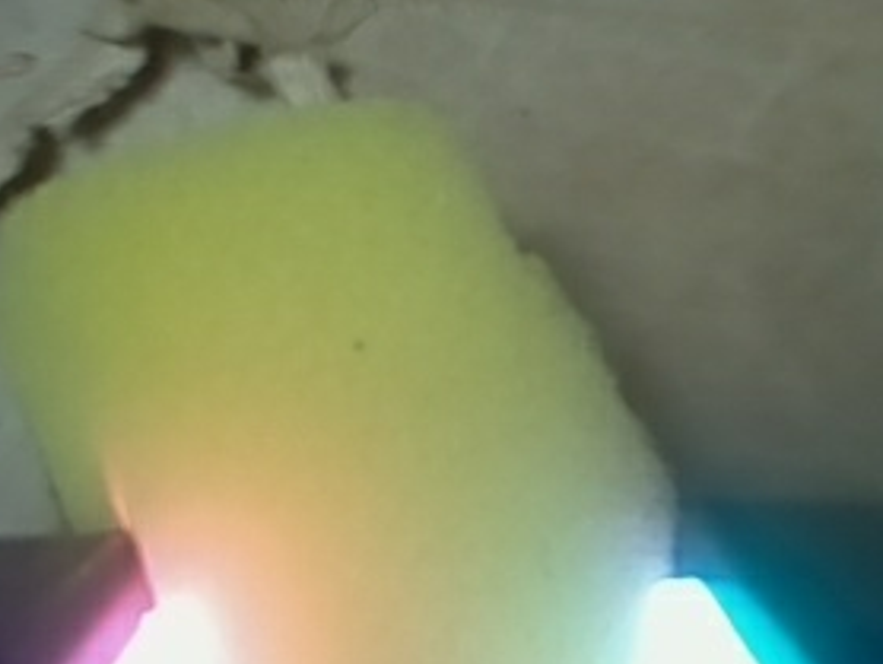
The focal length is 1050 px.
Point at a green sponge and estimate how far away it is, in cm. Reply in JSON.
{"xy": [290, 360], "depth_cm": 7.9}
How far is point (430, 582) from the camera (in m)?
0.08
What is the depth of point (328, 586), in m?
0.08
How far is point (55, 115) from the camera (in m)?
0.08
